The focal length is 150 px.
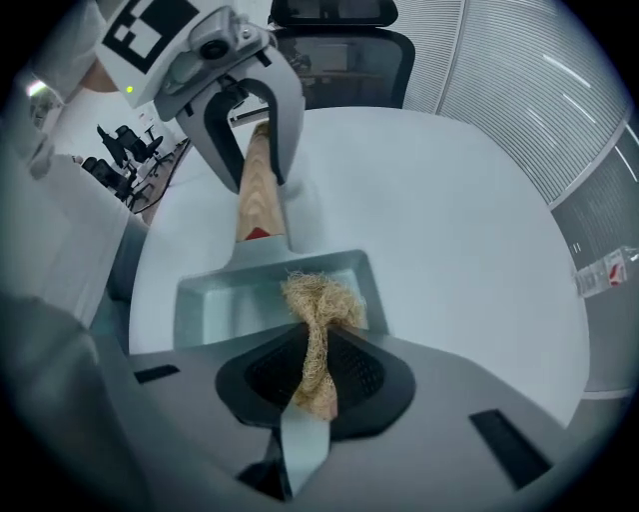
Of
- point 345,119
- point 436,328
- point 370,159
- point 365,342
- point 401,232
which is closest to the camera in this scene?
point 365,342

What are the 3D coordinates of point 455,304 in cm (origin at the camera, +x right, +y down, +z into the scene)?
(11.8, 4.4, 10.5)

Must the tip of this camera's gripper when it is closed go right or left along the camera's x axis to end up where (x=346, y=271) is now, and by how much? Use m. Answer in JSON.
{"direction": "right", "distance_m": 0.027}

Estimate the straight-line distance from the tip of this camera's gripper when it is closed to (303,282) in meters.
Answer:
0.035

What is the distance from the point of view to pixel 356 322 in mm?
112

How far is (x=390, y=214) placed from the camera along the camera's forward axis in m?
0.145

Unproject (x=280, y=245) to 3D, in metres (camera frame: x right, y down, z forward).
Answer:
(-0.029, -0.006, 0.100)

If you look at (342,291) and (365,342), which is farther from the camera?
(342,291)

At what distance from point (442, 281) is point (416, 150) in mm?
208

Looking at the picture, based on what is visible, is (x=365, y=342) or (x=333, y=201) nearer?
(x=365, y=342)

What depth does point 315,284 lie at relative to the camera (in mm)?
120

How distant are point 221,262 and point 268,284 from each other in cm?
6.2

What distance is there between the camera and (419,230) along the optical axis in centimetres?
13.6

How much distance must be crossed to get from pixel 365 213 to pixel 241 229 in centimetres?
11.4

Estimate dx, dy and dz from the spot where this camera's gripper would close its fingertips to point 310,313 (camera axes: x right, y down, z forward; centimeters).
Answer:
(-0.3, -0.8, 0.4)

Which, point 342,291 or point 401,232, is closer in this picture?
point 342,291

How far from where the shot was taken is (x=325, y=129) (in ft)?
0.713

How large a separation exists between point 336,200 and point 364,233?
0.048 m

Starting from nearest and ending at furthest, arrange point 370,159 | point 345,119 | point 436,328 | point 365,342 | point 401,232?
point 365,342 < point 436,328 < point 401,232 < point 370,159 < point 345,119

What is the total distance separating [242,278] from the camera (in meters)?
0.110

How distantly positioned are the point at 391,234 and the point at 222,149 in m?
0.173

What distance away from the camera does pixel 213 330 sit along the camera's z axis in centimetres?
10.8

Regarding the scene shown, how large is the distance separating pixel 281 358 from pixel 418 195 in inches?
7.91

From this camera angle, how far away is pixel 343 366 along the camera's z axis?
0.261 feet

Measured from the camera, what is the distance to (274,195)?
0.343 ft

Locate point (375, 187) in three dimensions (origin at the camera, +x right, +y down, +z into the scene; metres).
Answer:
(0.061, -0.077, 0.160)

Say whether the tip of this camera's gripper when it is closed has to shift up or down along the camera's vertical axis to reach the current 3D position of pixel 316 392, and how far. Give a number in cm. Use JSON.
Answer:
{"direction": "down", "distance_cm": 5.0}
